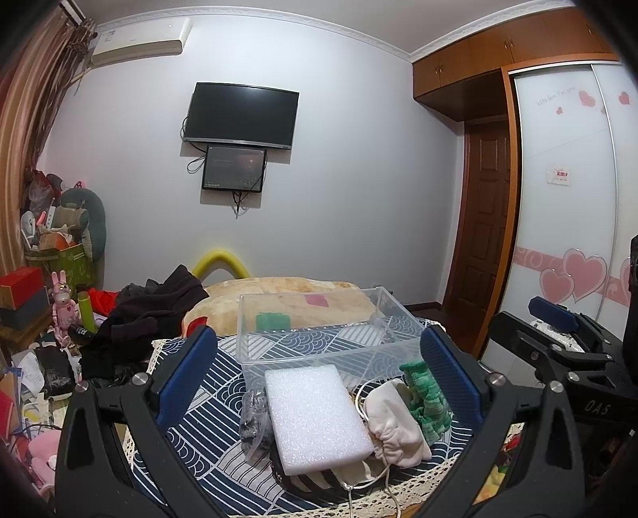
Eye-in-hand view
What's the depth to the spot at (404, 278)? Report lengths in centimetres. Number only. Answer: 217.3
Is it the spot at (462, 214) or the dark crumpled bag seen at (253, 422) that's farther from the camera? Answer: spot at (462, 214)
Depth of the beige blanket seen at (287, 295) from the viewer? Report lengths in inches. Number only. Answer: 15.6
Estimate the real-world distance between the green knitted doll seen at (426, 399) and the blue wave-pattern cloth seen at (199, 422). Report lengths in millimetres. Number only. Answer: 252
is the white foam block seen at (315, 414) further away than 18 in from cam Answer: no
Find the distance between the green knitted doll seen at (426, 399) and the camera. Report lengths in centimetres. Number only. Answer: 20.4
